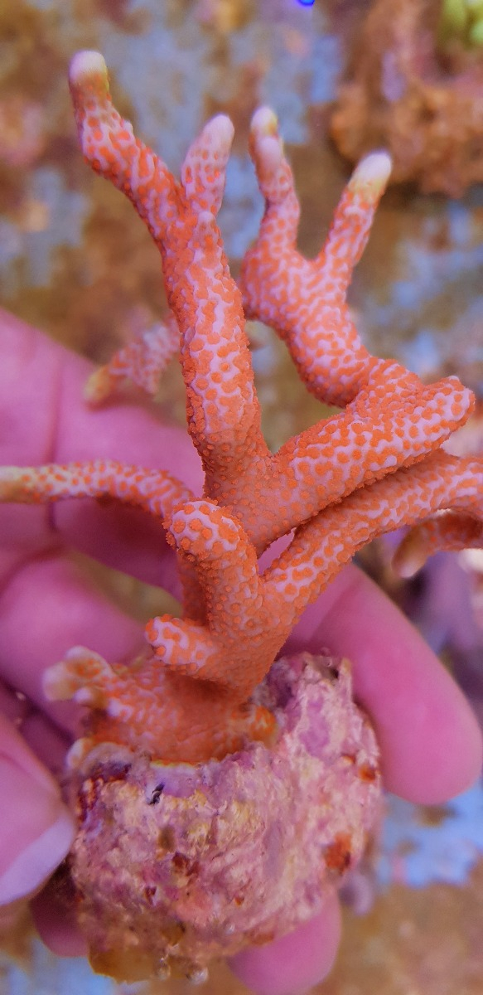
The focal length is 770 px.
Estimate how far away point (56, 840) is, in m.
0.113
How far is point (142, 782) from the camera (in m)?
0.111
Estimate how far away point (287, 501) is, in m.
0.108
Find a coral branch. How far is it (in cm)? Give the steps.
Location: (183, 264)
Edge pixels: (90, 51), (248, 458)
Size in the image = sqrt((248 - 90)^2 + (458 - 51)^2) = 437 px
Actual size: about 5.5 cm
Distance from the camera = focal length * actual size / size in the image = 770 * 5.5 / 437 = 9.7 cm
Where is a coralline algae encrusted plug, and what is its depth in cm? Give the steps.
Location: (227, 830)
Edge pixels: (86, 934), (369, 725)
Size in the image = sqrt((369 - 86)^2 + (934 - 725)^2) = 352 px
Actual size: about 5.2 cm
Distance from the camera = focal length * actual size / size in the image = 770 * 5.2 / 352 = 11.4 cm
